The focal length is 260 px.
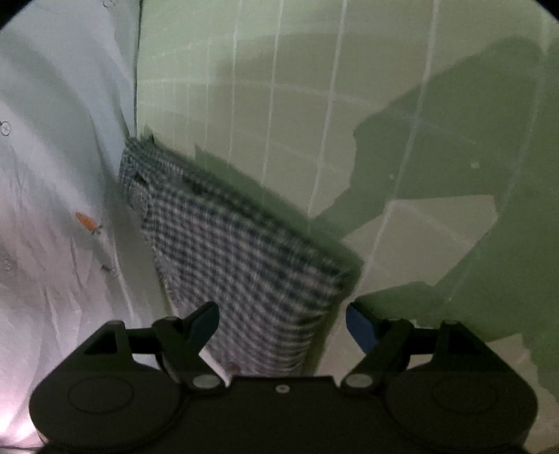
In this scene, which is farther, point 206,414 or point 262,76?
point 262,76

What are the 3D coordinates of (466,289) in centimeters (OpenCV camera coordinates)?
(6.9, 1.7, 8.0)

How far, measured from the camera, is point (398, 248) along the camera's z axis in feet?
0.33

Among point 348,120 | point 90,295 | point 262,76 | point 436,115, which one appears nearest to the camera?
point 436,115

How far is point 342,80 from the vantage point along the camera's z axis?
85mm

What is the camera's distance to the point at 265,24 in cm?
9.3

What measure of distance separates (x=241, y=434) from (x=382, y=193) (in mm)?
92

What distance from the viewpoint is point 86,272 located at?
439 mm

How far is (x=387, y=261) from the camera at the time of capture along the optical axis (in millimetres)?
106

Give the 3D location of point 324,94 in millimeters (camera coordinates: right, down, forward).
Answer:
(17, -62, 95)

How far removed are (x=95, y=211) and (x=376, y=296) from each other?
518 mm

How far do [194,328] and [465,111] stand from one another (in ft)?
0.42

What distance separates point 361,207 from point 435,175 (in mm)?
37

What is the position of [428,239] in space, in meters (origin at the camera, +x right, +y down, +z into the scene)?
(0.054, -0.002, 0.087)

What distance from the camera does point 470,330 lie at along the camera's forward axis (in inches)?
3.23

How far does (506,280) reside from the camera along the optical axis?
0.213ft

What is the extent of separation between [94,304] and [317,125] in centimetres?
61.2

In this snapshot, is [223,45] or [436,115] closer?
[436,115]

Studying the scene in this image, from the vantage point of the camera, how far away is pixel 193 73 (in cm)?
16.4

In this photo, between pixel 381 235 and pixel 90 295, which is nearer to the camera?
pixel 381 235

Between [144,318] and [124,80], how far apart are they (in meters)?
0.56

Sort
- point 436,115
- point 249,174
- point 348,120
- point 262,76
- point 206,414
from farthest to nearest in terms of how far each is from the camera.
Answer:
1. point 249,174
2. point 262,76
3. point 348,120
4. point 436,115
5. point 206,414

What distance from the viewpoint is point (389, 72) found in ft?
0.23
